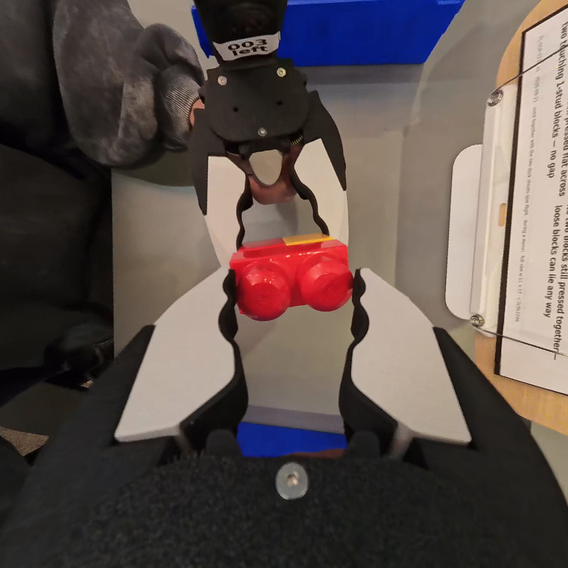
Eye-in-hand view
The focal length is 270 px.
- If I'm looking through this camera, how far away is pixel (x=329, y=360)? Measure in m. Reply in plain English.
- 0.386 metres.
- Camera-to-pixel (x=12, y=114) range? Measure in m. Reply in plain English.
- Roughly 0.331 metres.
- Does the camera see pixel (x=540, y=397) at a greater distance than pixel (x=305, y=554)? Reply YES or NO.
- YES
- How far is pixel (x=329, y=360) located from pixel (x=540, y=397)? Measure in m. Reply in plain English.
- Roughly 0.227 metres.
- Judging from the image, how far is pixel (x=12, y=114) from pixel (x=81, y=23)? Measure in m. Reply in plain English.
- 0.135 metres
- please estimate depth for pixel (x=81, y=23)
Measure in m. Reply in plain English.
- I'd say 0.284 metres.
